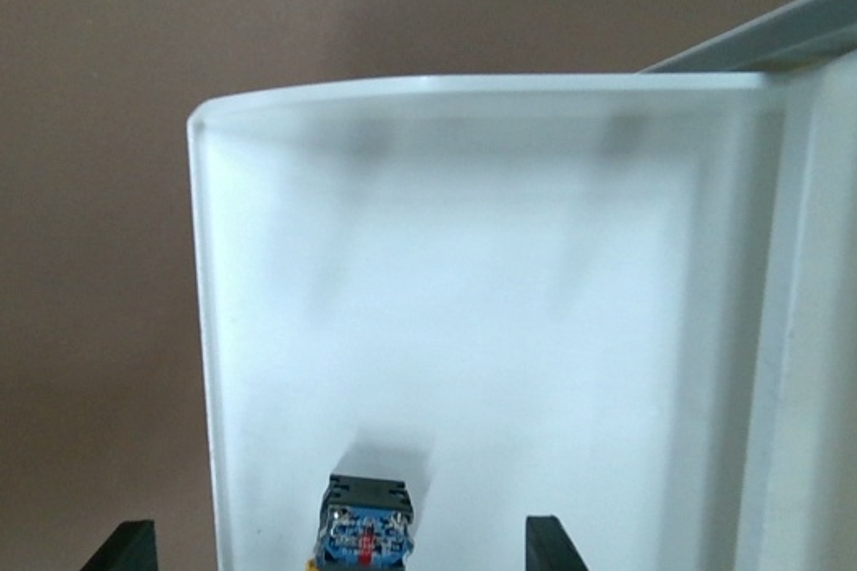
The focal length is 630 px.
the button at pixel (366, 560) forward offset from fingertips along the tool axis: 7 cm
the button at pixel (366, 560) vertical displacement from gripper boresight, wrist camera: down: 5 cm
